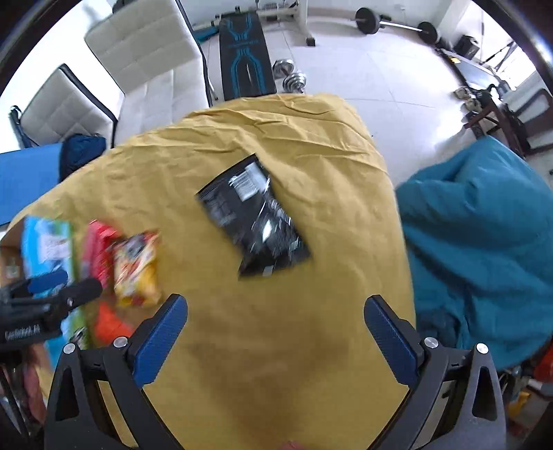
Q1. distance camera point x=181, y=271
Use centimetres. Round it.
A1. Maybe 24 centimetres.

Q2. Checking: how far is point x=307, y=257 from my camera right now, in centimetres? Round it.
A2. 22 centimetres.

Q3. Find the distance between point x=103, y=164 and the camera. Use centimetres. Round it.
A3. Around 25 centimetres.

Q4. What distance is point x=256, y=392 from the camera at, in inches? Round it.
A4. Close to 9 inches.

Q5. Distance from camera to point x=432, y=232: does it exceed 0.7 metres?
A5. Nope

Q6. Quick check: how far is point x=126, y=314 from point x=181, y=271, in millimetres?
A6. Just about 125 millimetres.

